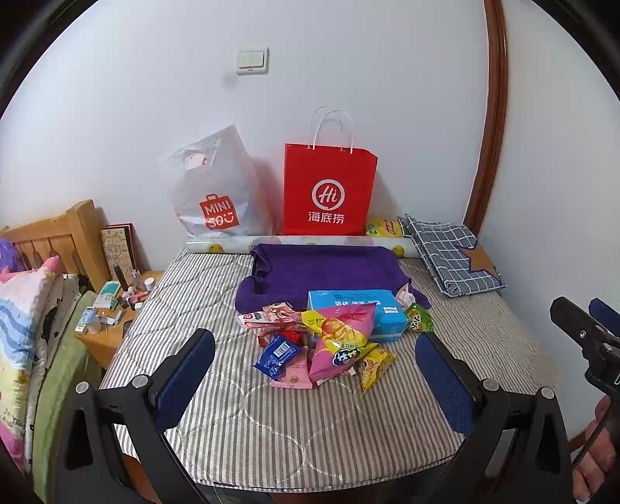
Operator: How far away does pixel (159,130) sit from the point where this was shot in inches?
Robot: 20.9in
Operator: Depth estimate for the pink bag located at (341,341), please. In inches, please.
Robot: 11.5in
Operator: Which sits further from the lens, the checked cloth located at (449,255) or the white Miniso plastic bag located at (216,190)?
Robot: the checked cloth
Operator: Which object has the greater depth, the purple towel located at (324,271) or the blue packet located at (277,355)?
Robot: the purple towel
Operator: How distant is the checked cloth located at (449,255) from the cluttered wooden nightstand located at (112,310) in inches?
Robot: 42.9in
